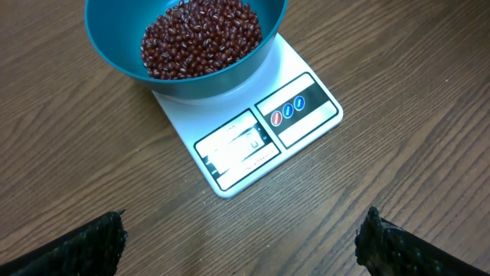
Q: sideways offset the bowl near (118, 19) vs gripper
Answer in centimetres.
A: 12.1 cm to the left
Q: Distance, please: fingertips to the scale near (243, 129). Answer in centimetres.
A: 15.9 cm
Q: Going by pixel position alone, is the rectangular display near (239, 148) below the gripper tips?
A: no
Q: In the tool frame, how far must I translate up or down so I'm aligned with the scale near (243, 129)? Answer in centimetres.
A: 2.9 cm down
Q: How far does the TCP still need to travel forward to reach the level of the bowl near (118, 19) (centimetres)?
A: 18.9 cm
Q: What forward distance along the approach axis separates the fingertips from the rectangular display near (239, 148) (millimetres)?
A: 144 mm
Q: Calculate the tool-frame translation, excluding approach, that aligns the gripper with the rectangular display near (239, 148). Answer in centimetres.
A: 0.6 cm to the left; 4.4 cm down
